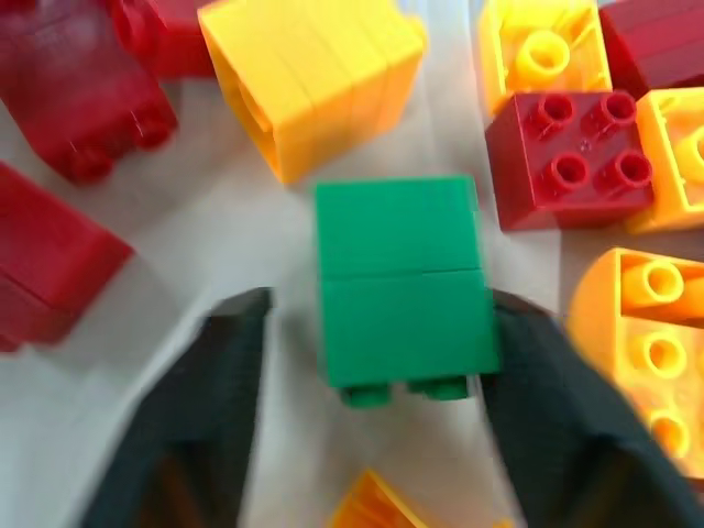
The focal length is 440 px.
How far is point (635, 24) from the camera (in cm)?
11.3
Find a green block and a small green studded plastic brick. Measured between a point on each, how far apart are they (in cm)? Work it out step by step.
Green block: pixel (392, 226), depth ≈ 8.7 cm
Small green studded plastic brick: pixel (407, 297), depth ≈ 8.2 cm
Offset across the image ≈ 1.4 cm
Depth offset = 8.7 - 8.2 = 0.5 cm
Total distance = √(offset across the image² + depth offset²) = √(1.4² + 0.5²) = 1.5 cm
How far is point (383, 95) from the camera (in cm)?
9.9
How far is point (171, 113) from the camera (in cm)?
10.8
